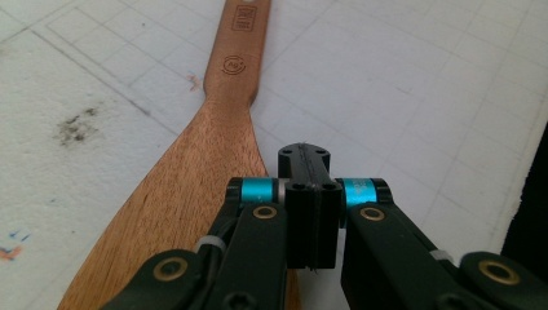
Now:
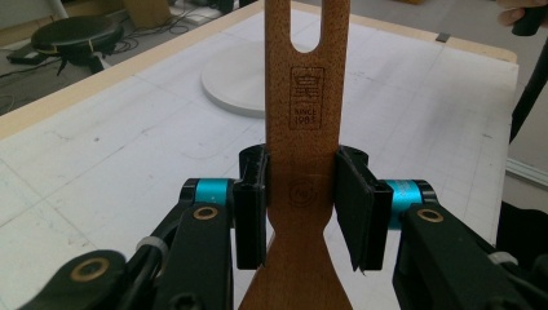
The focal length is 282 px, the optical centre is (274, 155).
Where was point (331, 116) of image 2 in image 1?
moved
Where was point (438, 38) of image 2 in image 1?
out of view
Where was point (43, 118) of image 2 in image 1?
out of view
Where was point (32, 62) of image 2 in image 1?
out of view
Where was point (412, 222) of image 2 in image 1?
on the gripper
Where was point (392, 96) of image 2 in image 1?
out of view
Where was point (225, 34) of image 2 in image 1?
out of view
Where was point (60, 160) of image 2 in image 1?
out of view
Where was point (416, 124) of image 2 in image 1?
out of view
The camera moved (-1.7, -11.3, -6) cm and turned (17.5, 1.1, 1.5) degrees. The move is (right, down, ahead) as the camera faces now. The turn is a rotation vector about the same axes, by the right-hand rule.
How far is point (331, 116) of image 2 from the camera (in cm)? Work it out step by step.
Match in image 1: it moved, so can't triangulate
Depth ≈ 8.8 cm
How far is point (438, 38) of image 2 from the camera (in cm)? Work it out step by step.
Match in image 1: out of view, so can't triangulate
Depth ≈ 58.5 cm
